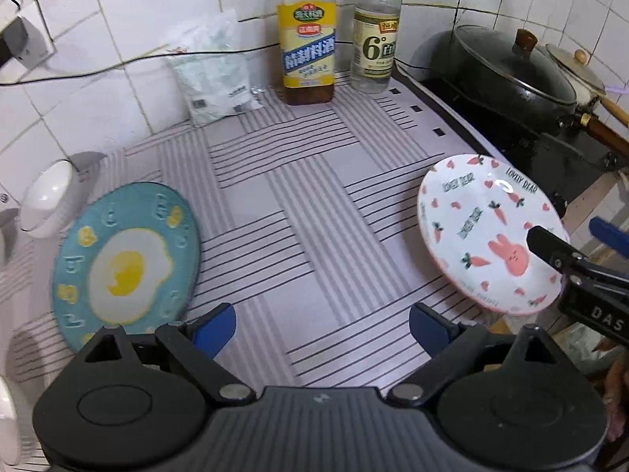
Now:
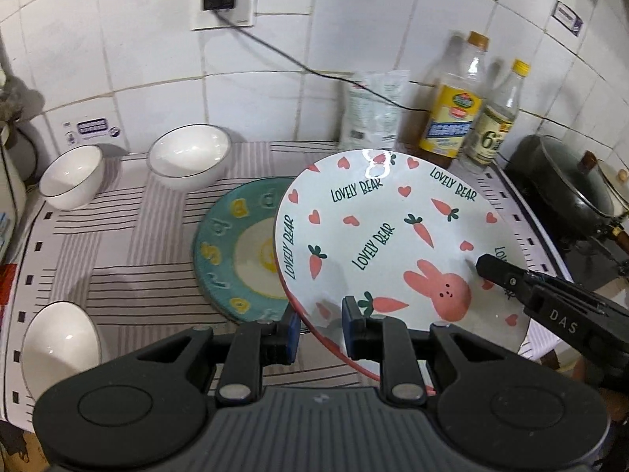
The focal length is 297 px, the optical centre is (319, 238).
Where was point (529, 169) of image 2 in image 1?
[454, 71]
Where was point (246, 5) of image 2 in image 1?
[39, 38]
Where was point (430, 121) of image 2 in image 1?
[282, 53]
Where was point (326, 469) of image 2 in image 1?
on the gripper
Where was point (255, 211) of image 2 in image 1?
[102, 233]
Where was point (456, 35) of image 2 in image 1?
out of view
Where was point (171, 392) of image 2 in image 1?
on the gripper
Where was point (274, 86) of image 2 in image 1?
[103, 93]
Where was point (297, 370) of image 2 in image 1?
hidden
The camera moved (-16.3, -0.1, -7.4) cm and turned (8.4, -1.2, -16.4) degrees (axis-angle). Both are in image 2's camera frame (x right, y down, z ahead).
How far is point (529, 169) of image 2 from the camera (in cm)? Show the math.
In image 1: (454, 71)
Lens distortion: too large to triangulate
Depth: about 53.0 cm
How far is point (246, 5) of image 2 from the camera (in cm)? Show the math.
In image 1: (39, 38)
Lens distortion: too large to triangulate
Depth: about 28.4 cm
